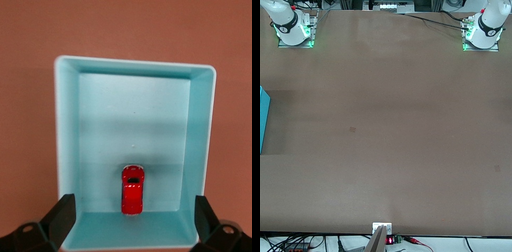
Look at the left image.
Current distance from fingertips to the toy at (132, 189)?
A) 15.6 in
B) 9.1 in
B
